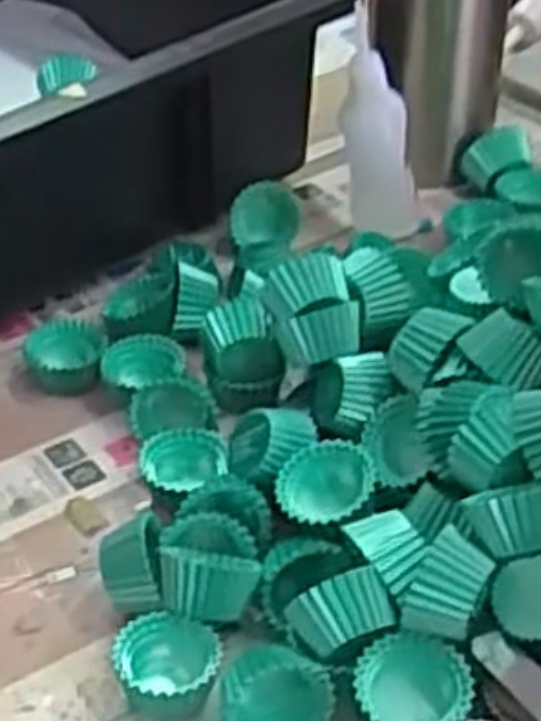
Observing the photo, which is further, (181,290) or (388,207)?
(388,207)

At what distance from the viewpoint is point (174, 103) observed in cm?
50.2

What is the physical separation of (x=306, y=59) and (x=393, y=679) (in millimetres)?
299

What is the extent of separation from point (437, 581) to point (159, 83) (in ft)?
0.77

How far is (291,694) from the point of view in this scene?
1.177ft

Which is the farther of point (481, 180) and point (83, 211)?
point (481, 180)

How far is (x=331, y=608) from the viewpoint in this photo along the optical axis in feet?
1.15

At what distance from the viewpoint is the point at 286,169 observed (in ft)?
1.98

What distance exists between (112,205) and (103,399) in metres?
0.09

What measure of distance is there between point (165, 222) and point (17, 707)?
10.01 inches

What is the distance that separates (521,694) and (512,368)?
104 mm

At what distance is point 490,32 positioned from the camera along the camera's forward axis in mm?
593

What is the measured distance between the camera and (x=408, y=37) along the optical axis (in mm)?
581

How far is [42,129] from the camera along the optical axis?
0.46 meters

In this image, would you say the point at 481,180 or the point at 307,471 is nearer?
the point at 307,471

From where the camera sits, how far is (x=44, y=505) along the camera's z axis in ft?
1.43

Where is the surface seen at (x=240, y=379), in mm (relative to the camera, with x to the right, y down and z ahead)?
(-11, 7, 465)

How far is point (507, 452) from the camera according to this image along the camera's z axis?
1.233 feet

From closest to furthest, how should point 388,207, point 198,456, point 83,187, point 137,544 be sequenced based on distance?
point 137,544, point 198,456, point 83,187, point 388,207

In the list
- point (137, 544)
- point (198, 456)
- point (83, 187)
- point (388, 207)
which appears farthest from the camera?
point (388, 207)

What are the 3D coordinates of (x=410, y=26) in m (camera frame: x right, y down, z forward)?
(0.063, -0.150, 0.579)

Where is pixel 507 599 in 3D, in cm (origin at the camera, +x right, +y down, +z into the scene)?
(6.7, 6.8, 35.3)

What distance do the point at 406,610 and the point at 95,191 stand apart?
0.23 metres
